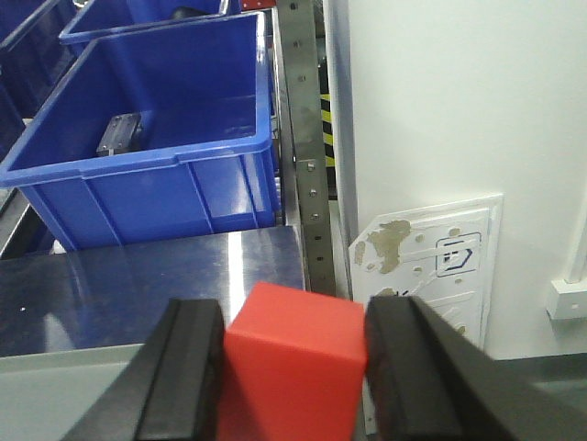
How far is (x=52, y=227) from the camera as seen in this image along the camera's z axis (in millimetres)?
653

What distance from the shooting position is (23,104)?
3.321 feet

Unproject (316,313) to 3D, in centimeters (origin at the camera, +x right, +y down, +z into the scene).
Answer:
(0.5, 2.7, 10.9)

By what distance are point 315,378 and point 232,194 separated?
55.5 centimetres

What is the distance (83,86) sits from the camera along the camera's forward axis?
825 mm

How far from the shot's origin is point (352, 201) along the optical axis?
975 millimetres

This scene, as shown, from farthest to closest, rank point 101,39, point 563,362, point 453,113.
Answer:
point 563,362 → point 101,39 → point 453,113

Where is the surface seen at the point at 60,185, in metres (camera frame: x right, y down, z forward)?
(-0.312, -0.020, 0.605)

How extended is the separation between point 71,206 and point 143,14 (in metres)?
0.75

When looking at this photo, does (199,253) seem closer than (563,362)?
Yes

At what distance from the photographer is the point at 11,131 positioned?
37.82 inches

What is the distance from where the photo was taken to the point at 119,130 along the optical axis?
871 millimetres

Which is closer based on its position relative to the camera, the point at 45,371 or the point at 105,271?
the point at 45,371

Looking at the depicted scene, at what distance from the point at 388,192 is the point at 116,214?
52.0cm

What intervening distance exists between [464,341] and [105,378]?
0.47 m

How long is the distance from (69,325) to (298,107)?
0.44 metres

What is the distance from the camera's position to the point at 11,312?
0.57 meters

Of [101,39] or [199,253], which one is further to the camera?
[101,39]

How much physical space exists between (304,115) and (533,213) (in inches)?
21.42

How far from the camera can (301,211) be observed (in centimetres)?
80.6

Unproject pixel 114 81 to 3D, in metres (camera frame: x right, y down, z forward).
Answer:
(-0.383, -0.250, 0.963)

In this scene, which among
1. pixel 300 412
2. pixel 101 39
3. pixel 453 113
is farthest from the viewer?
pixel 101 39

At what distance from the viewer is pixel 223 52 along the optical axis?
96.9cm
